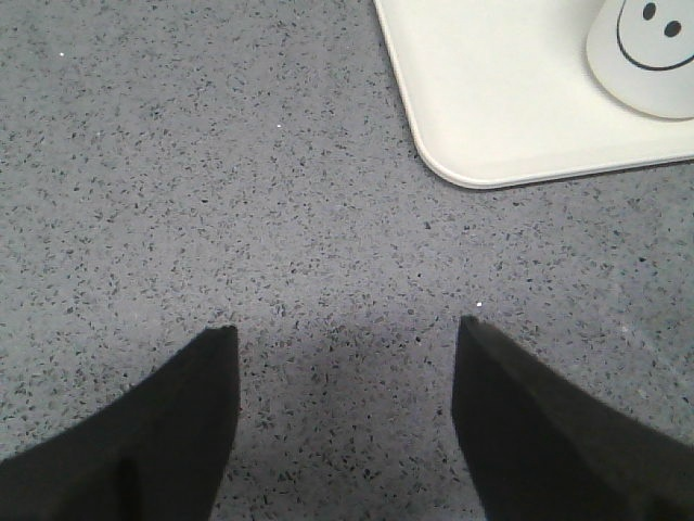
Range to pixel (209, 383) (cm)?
9.9 cm, roughly.
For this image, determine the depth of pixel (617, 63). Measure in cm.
It's about 29.5 cm away.
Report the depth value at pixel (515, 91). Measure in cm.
That's 31.4 cm.
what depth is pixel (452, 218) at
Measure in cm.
Close to 27.7 cm.
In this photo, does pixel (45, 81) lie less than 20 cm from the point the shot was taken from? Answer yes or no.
no
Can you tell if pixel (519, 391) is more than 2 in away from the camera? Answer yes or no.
yes
